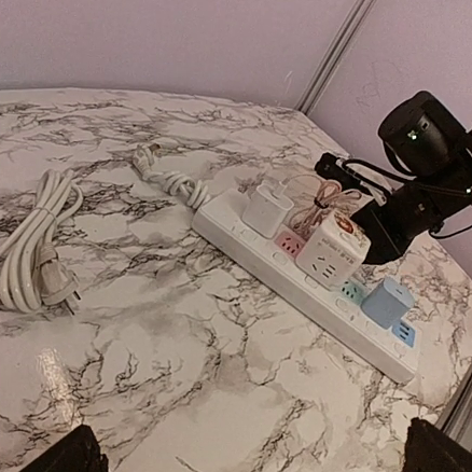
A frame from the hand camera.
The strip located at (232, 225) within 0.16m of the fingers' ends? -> No
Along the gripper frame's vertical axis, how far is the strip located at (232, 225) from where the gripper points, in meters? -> 0.045 down
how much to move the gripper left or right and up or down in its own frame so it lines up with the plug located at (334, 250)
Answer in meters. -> 0.086 right, 0.059 down
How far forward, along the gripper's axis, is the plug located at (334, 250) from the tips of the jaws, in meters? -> 0.278
